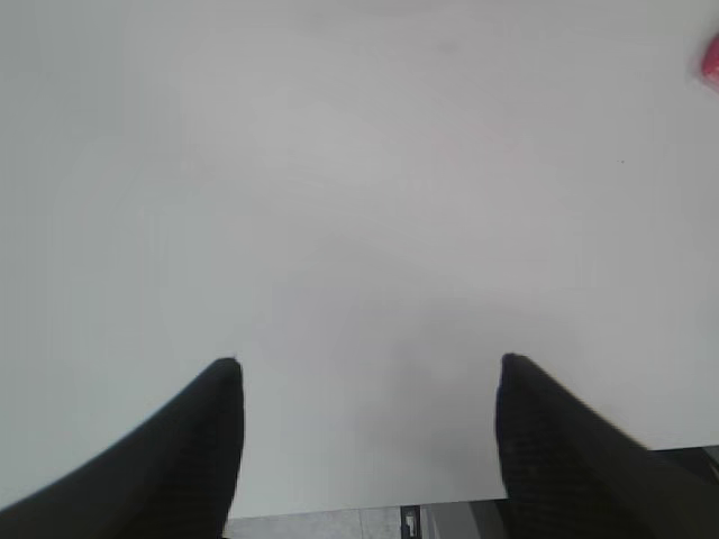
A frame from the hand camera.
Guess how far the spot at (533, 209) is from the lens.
Approx. 13.4 inches.
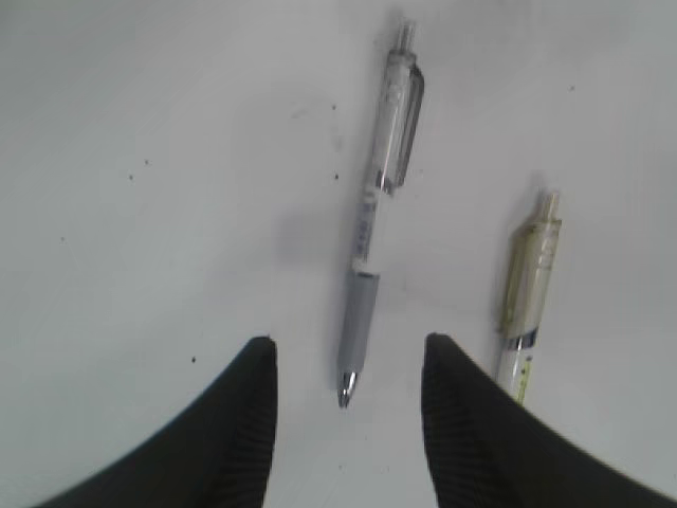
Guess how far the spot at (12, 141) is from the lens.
Approx. 8.1 inches.
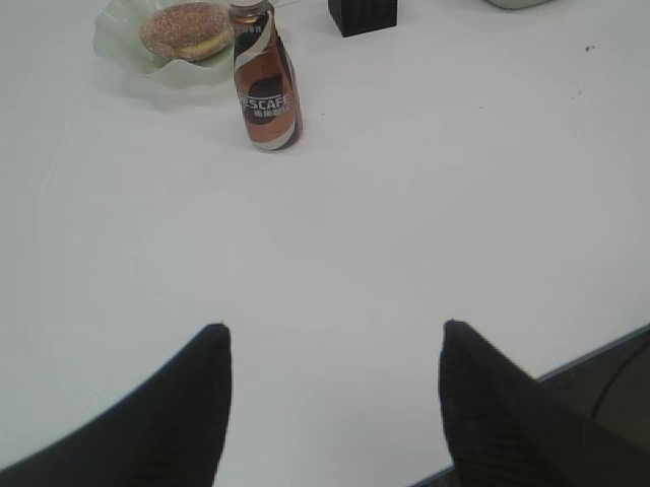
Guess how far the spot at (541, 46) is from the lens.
Approx. 23.0 inches.
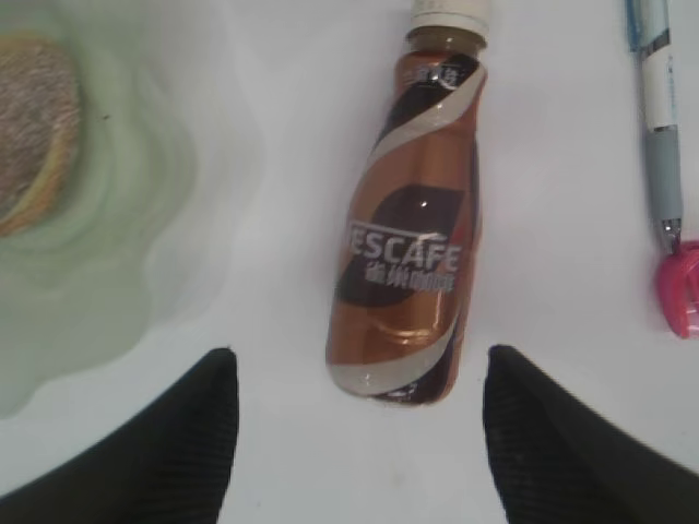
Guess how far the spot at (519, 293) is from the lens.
Approx. 10.0 inches.
